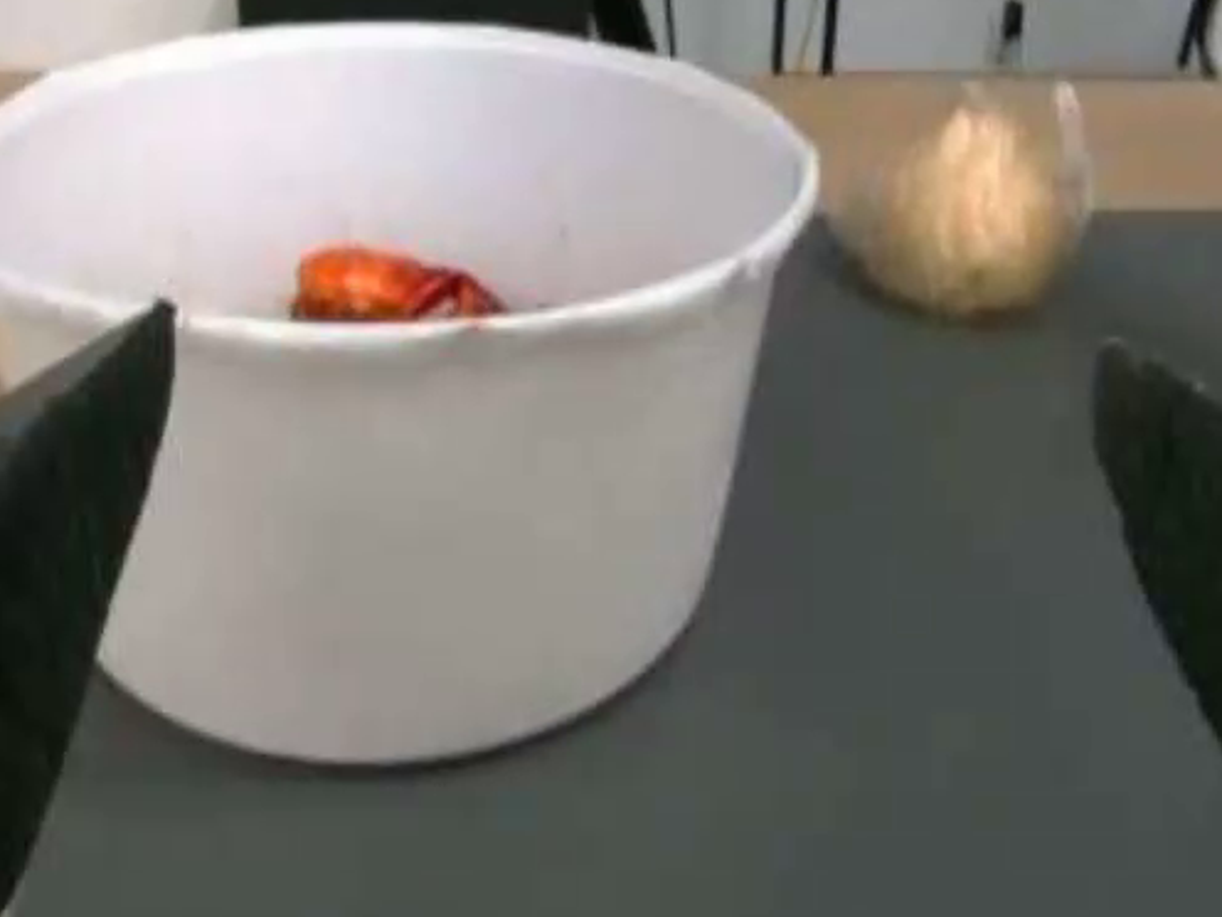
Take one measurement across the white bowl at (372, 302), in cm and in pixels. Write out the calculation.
Actual size ~ 21.8 cm
Endpoints: (372, 25), (372, 760)
Size in pixels = 760 - 25 = 735 px
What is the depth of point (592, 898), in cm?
25.5
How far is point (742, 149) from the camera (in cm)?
35.8
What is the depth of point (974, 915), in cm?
25.2
